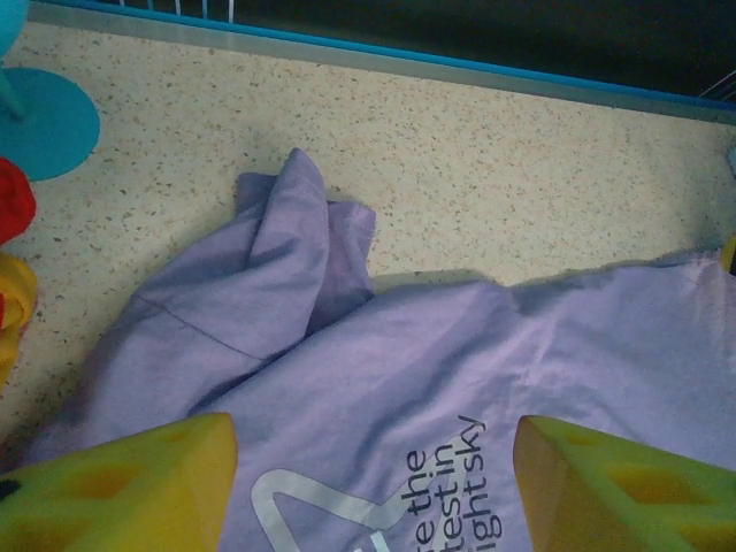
**Question:** How far would my fingertips travel in a straight line to get to the cloth @ (376, 407), in millimetres? Roughly is fine. Digits only.
**Answer:** 191

